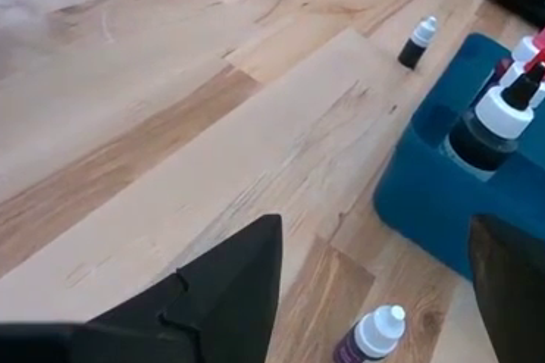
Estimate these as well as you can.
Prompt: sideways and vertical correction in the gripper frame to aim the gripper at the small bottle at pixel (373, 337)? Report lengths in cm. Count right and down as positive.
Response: (0.6, 8.3)

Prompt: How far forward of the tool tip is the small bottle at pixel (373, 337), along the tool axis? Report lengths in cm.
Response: 6.3

